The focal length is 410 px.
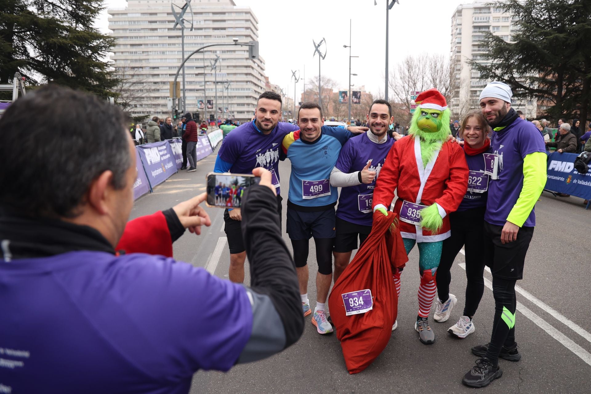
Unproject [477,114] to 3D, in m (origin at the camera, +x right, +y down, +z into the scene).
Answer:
(1.53, -0.70, 3.45)

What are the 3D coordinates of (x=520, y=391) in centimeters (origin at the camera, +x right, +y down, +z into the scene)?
(156, 135, 285)

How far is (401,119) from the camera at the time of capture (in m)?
43.8

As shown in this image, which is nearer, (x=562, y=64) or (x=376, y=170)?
(x=376, y=170)

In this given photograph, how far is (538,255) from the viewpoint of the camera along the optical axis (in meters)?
6.18

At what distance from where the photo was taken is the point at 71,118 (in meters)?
0.87

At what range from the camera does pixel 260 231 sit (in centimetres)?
117

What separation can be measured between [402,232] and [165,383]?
2990mm

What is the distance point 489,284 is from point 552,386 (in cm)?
221

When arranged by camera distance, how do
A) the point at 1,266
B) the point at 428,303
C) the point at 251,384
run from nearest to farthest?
the point at 1,266
the point at 251,384
the point at 428,303

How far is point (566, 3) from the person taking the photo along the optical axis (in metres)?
22.5

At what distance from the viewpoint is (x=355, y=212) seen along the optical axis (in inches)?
154

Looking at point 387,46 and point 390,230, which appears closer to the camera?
point 390,230

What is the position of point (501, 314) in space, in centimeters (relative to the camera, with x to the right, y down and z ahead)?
(154, 88, 307)

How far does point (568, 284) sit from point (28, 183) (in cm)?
576

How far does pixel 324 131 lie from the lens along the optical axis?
163 inches

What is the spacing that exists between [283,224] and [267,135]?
3.61 metres

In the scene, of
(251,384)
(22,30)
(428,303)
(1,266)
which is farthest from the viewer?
(22,30)

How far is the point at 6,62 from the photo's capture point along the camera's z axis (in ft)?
75.3

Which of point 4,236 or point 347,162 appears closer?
point 4,236

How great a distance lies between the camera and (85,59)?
2628cm

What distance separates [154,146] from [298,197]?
407 inches

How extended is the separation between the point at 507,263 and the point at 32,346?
3082mm
